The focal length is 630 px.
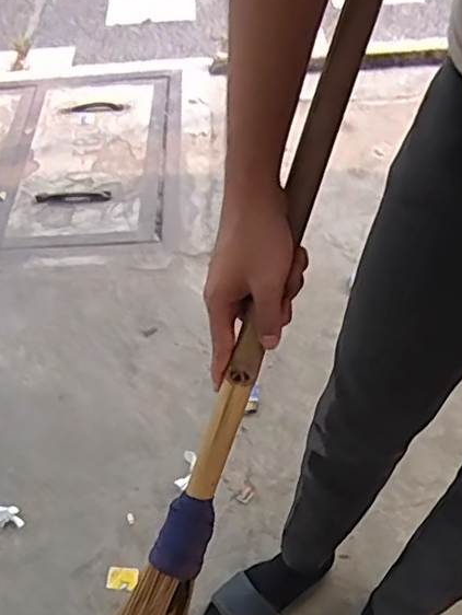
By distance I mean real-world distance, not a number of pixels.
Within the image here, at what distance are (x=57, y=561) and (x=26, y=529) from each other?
0.100 m

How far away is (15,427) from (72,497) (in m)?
0.234

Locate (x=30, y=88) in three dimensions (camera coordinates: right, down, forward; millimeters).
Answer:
(-737, -761, 2507)

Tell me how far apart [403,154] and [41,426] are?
100.2 centimetres

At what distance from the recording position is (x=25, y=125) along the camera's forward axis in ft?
7.534

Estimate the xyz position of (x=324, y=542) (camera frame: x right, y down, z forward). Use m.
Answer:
(0.149, 0.376, 0.957)

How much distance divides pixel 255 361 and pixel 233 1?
0.846 ft

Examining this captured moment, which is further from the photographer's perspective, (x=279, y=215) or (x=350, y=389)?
(x=350, y=389)

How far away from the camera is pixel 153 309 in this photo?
1612 millimetres

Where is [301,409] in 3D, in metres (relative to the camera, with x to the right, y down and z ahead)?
(0.148, 0.225, 1.323)

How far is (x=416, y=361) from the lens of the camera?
67.0 centimetres

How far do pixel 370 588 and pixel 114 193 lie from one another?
138.1cm

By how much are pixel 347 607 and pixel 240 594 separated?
0.192 meters

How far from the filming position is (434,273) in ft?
2.017

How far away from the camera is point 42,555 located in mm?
1106

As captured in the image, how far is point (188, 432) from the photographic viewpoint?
1310mm

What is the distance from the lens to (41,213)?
76.10 inches

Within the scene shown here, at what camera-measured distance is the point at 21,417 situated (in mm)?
1359

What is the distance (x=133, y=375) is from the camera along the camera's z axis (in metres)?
1.440
